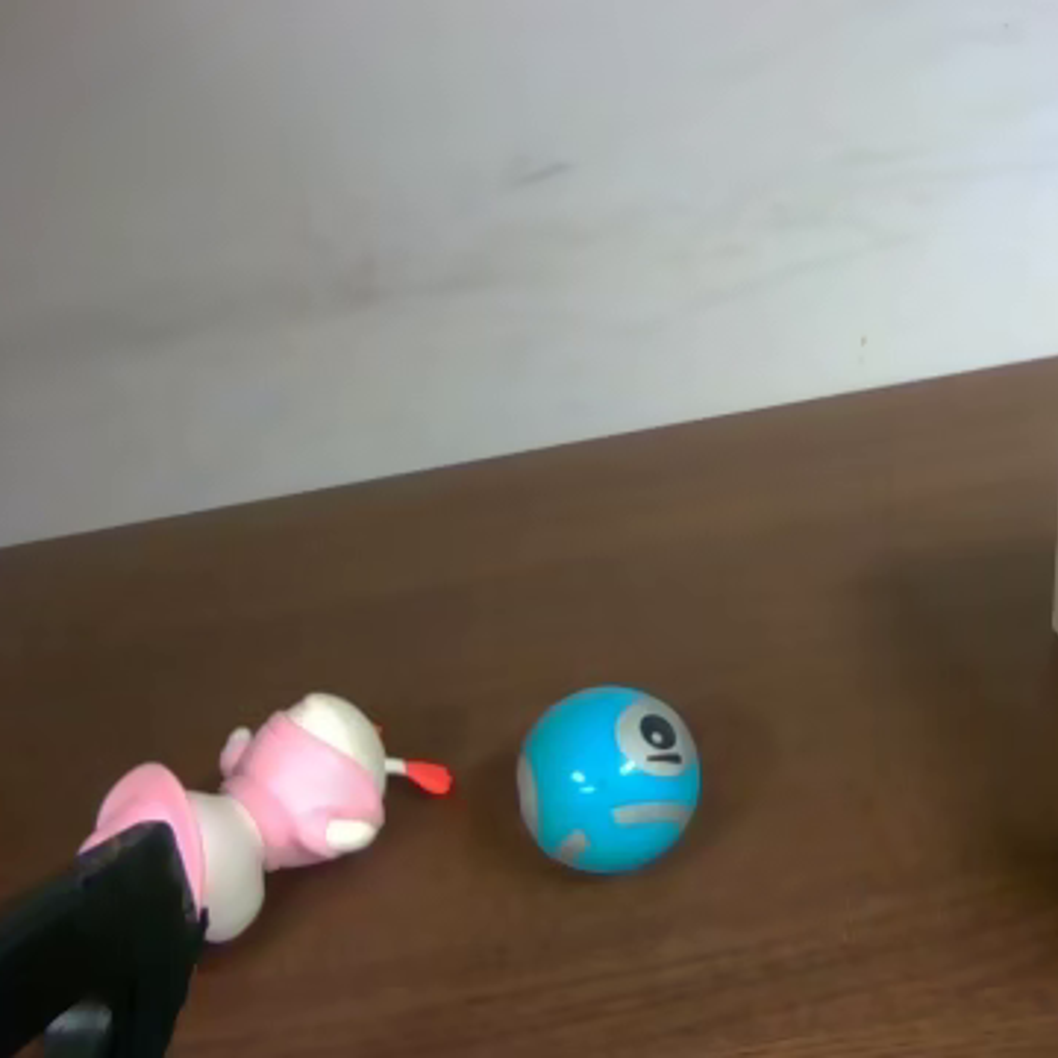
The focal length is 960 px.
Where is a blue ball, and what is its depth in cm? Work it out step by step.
Location: (606, 762)
Edges: (608, 689), (608, 871)
Size in the image = 871 − 689 = 182 px
Real size ≈ 5.5 cm
Distance = focal length × real size / size in the image = 960 × 5.5 / 182 = 29.0 cm
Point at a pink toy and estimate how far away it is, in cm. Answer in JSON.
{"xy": [292, 812], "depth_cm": 32.0}
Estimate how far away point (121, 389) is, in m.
0.603
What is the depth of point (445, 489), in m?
0.608
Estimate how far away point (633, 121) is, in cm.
54.3
